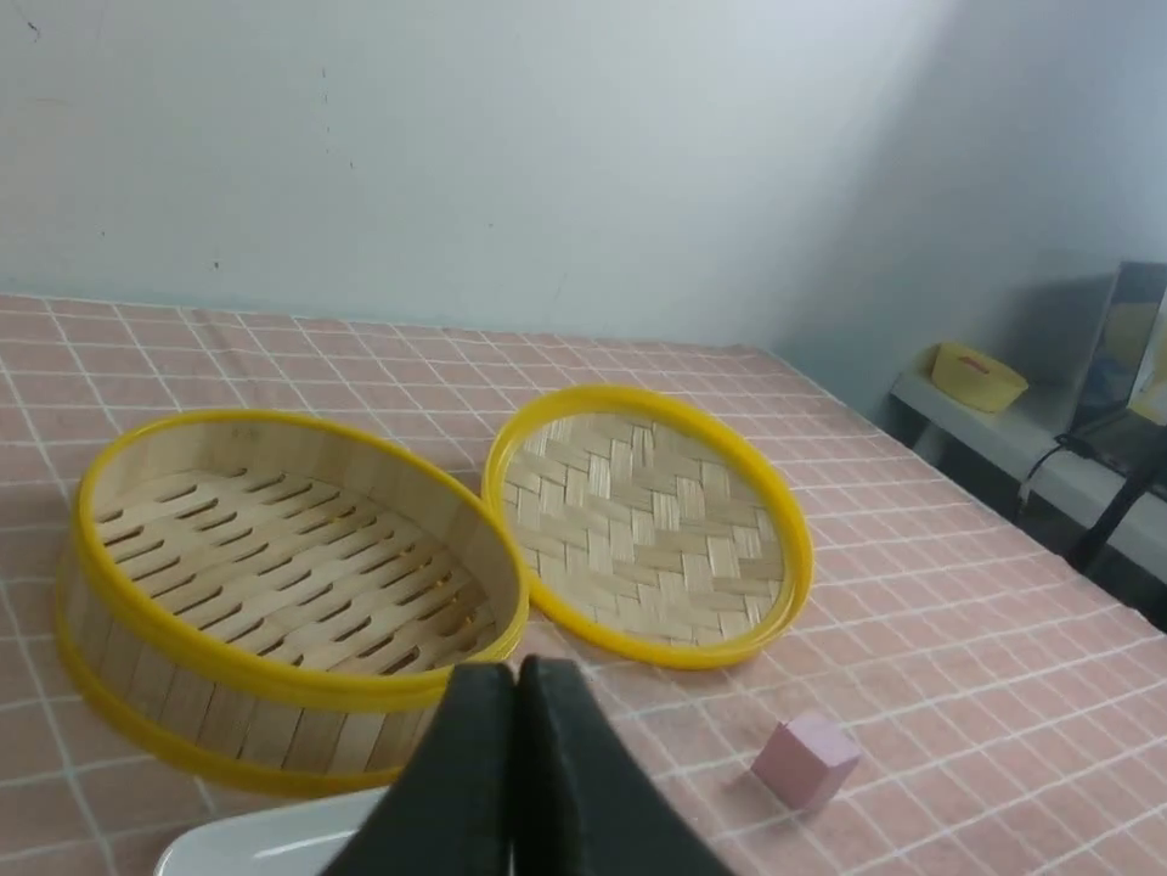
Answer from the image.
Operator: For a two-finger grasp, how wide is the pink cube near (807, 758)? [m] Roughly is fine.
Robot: 0.05 meters
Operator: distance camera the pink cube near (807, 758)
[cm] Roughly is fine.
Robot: 57 centimeters
